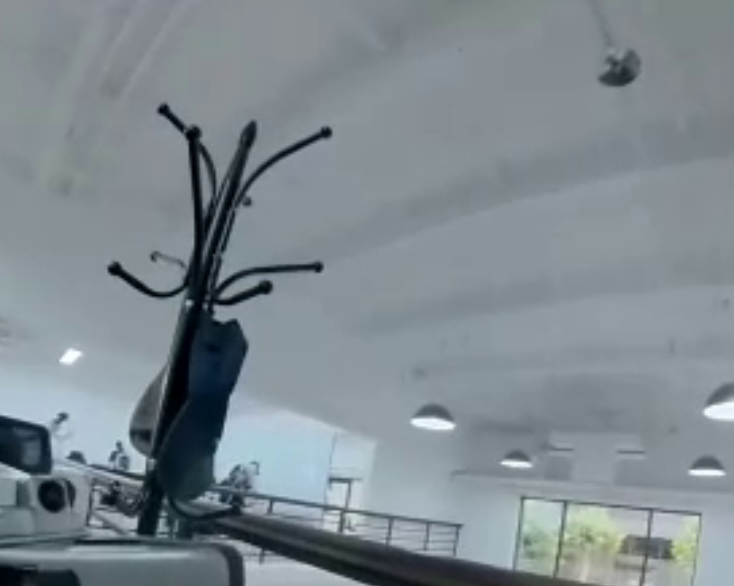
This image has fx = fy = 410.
<question>What distance separates point [622, 247] from the camera? Use meters. Format: JSON</question>
<answer>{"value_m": 4.11}</answer>
<question>Point [497, 122] from point [109, 117], distance? Use meters. Format: JSON</question>
<answer>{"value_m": 3.16}</answer>
<question>Compute the depth of point [497, 122] in camera coordinates. Use meters. Format: JSON</question>
<answer>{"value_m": 3.42}</answer>
<question>What distance separates point [597, 274] from the camera? Use meters. Format: JSON</question>
<answer>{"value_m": 4.49}</answer>
